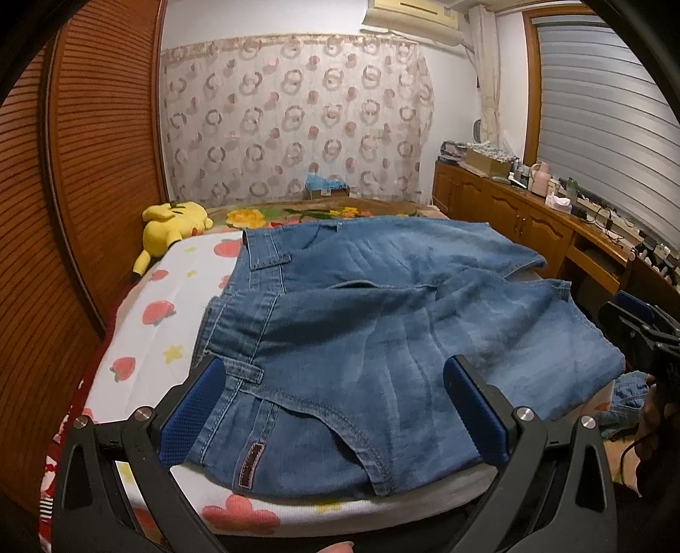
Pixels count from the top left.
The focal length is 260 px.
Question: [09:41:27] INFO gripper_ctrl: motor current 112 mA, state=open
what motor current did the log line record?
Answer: the log recorded a motor current of 112 mA.

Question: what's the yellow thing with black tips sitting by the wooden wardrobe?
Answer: it's a pikachu plush toy.

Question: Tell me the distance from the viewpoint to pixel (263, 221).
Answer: 1.20 m from the camera.

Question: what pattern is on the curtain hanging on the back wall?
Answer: rings and dots

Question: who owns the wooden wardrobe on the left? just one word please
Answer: unknown

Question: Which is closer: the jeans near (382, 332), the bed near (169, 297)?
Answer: The jeans, by the look of it.

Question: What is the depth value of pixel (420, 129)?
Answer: Depth: 1.83 m.

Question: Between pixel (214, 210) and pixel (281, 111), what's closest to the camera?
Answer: Should be pixel (214, 210).

